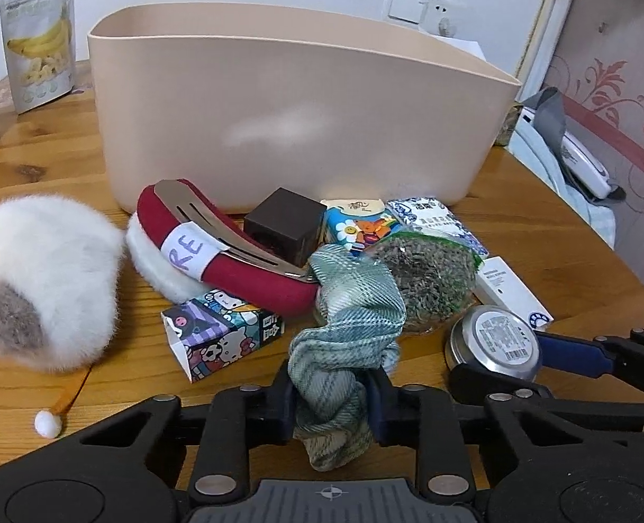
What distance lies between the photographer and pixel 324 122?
8.29 inches

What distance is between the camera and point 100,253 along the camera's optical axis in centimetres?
15.9

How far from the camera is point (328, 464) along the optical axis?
0.406 ft

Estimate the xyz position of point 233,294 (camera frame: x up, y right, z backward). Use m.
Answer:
(-0.014, -0.038, -0.168)

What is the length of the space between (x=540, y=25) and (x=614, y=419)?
964 mm

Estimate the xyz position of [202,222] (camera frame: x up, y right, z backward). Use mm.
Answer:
(19, -57, -181)

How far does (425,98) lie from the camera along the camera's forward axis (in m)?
0.216

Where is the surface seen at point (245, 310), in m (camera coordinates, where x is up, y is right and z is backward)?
(-0.021, -0.032, -0.164)

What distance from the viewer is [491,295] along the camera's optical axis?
8.80 inches

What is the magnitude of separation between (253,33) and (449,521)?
0.399 metres

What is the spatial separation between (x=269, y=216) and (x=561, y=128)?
59.1 cm

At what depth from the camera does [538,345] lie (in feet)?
0.609

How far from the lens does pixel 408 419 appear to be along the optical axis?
3.75 inches

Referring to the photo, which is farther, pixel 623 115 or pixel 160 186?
pixel 623 115

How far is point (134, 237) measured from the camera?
0.592ft

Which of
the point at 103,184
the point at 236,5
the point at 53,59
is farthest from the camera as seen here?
the point at 53,59

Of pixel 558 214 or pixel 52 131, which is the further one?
pixel 558 214

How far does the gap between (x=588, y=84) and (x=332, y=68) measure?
2.616ft

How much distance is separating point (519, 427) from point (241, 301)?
123mm

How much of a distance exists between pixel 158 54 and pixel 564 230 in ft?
1.239

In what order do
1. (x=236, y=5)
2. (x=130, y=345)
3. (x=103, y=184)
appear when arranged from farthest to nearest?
(x=236, y=5)
(x=103, y=184)
(x=130, y=345)

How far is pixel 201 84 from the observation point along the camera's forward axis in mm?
175
